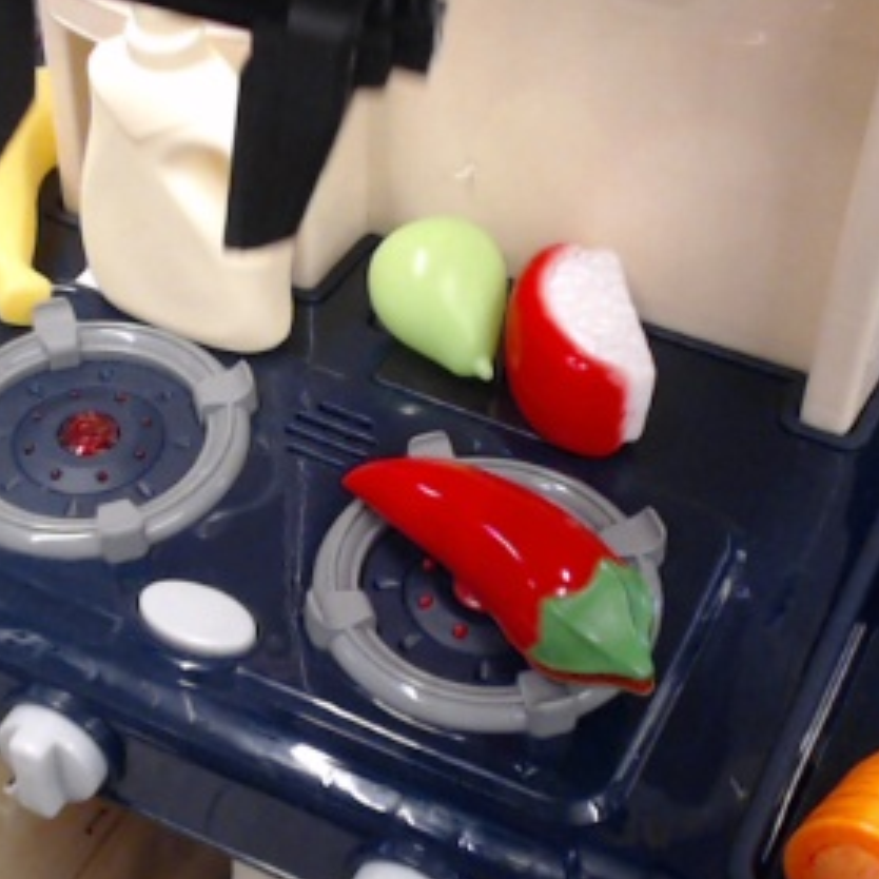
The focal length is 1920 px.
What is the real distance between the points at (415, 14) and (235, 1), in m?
0.03
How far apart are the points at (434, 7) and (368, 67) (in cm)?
1.4
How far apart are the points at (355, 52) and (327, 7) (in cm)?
1.2
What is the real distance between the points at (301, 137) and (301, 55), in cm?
1.6
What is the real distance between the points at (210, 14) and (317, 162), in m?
0.03
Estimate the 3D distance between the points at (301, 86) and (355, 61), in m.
0.01
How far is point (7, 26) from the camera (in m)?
0.33
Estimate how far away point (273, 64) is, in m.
0.29
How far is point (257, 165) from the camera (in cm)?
31.1
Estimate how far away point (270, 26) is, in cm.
29.1
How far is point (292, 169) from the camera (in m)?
0.31
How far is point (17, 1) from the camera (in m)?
0.33
